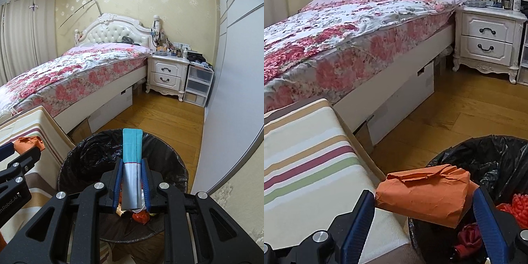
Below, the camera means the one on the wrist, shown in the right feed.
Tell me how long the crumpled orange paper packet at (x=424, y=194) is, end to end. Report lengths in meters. About 0.050 m, I think.
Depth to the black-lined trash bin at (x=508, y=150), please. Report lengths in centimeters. I'd estimate 32.7 cm.
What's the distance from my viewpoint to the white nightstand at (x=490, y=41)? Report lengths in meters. I'd estimate 1.446 m.
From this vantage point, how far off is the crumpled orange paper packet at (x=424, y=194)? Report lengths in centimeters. The crumpled orange paper packet at (x=424, y=194) sits about 11.2 cm away.
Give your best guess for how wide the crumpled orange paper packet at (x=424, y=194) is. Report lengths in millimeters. I'd put it at 30 mm.
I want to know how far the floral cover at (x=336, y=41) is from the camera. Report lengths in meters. About 0.637 m.
